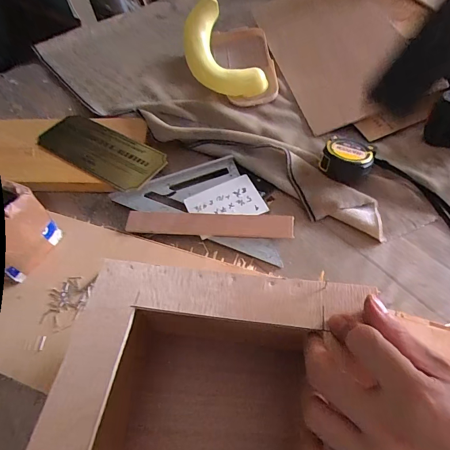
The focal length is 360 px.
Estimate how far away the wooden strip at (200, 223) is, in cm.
45.5
